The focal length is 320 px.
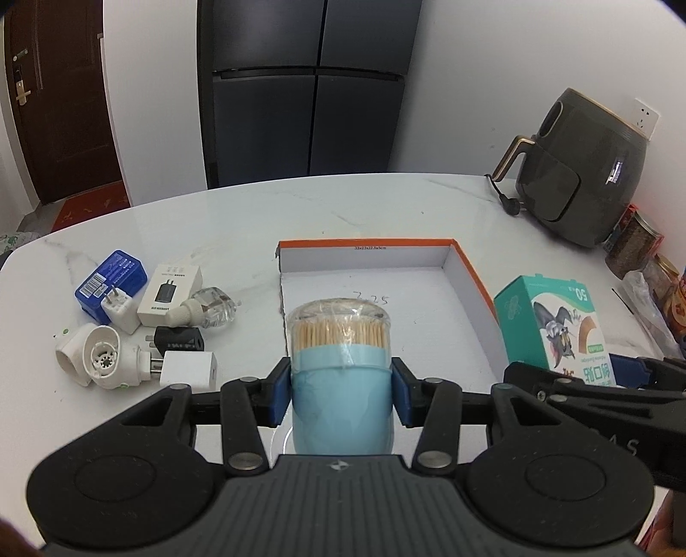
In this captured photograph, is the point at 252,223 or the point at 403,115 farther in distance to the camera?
the point at 403,115

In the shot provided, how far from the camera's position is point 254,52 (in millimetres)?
847

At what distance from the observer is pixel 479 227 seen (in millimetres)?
513

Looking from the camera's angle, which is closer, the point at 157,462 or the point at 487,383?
the point at 157,462

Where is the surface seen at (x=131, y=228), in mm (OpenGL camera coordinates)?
(-324, 107, -413)

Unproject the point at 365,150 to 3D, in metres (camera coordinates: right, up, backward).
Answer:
(0.105, 0.643, -1.312)

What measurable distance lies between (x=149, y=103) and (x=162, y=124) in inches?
4.01

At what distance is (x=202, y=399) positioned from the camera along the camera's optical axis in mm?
97

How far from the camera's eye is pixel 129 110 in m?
0.791

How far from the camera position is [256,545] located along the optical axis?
3.8 cm

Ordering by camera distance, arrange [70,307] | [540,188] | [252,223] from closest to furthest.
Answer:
[70,307]
[252,223]
[540,188]

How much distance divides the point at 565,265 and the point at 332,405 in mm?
560

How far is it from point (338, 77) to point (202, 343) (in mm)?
1147

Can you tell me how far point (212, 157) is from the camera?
43.66 inches

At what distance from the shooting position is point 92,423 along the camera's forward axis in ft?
0.741

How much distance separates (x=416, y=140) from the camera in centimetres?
124.7

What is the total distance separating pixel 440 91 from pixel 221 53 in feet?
2.674

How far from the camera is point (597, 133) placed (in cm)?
38.4

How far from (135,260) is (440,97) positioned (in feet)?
3.895

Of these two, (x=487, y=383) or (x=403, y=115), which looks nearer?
(x=487, y=383)

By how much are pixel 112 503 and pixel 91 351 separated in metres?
0.270

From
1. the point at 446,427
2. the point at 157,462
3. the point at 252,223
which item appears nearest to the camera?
the point at 157,462

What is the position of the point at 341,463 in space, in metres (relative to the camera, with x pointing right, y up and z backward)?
(0.000, -0.035, -0.061)
